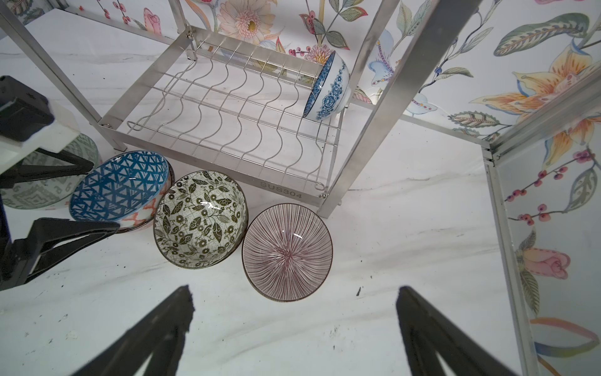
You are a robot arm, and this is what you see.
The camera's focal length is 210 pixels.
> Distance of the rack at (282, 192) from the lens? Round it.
I'd say 13 inches.
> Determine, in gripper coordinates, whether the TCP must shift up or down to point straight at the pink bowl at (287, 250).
Move the gripper down.
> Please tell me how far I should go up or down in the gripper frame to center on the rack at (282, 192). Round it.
Move the gripper 3 inches down.
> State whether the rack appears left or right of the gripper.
Confirmed: left.
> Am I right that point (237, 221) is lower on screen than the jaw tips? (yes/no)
No.
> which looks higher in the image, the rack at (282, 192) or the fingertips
In the image, the rack at (282, 192) appears higher than the fingertips.
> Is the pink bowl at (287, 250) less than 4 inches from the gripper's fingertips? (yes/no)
No
